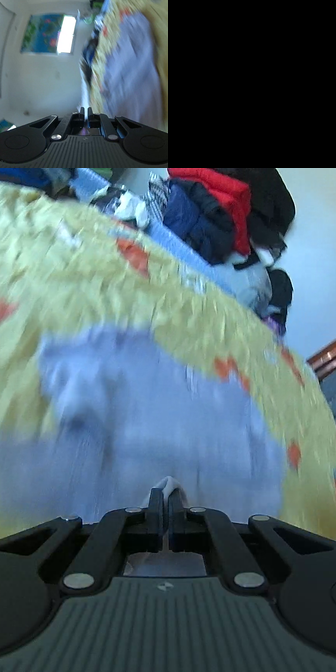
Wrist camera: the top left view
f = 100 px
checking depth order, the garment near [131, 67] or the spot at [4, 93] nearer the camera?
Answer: garment near [131, 67]
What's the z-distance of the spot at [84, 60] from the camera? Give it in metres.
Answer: 1.41
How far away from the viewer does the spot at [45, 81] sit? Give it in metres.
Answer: 2.32
